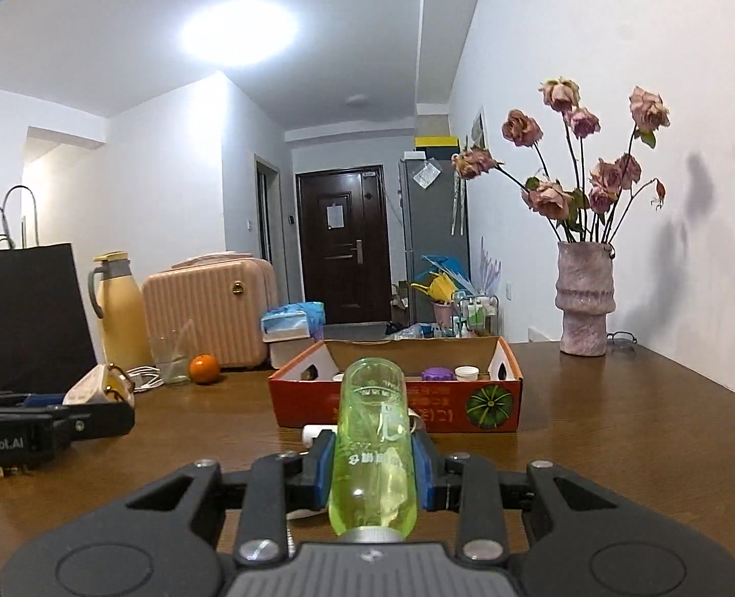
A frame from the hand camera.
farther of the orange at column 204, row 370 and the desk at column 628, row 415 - The orange
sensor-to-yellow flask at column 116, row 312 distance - 0.772 m
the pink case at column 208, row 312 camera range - 0.759 m
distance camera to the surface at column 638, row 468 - 0.298 m
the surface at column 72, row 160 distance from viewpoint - 2.915 m
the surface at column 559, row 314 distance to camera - 1.325 m
